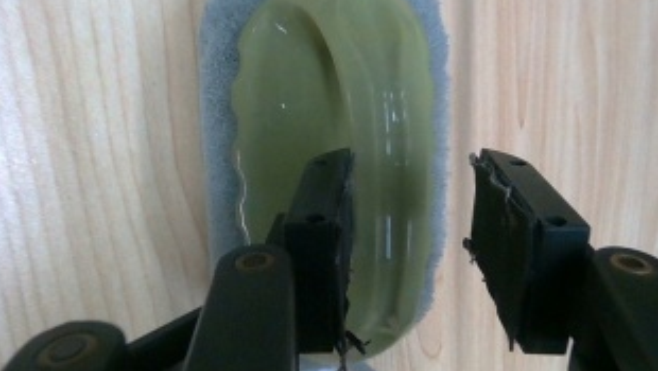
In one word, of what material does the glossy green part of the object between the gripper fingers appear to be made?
Plastic

From where the camera sits, does the yellow-green scrubber at (330,107) lie nearer than point (189,83)?
yes

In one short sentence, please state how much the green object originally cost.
The price of the green object cannot be determined from the photo.

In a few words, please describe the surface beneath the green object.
A light wood-grain surface

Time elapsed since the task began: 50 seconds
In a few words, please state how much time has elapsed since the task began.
50 seconds

